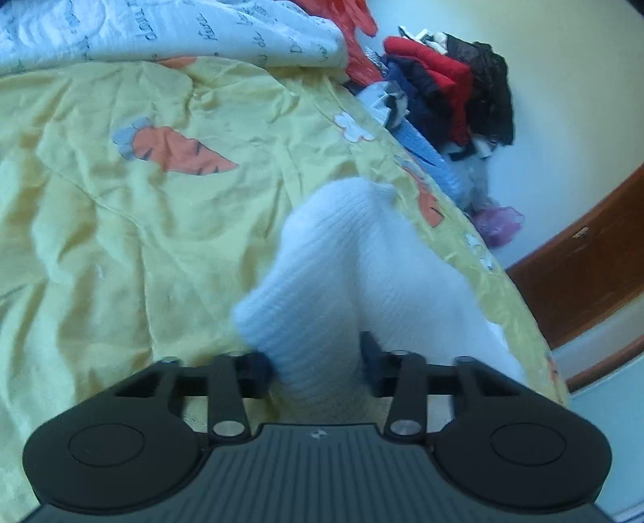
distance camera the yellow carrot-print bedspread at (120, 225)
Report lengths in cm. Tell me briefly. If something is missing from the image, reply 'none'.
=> The yellow carrot-print bedspread at (120, 225) appears at a camera distance of 13 cm.
